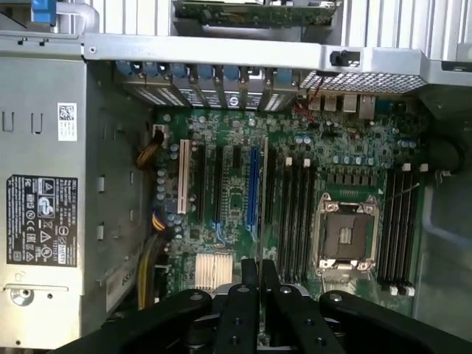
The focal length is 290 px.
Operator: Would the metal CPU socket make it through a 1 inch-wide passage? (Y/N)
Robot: N
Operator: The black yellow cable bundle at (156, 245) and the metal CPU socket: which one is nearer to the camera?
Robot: The black yellow cable bundle
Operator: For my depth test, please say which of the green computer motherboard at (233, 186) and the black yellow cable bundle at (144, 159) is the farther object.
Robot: The green computer motherboard
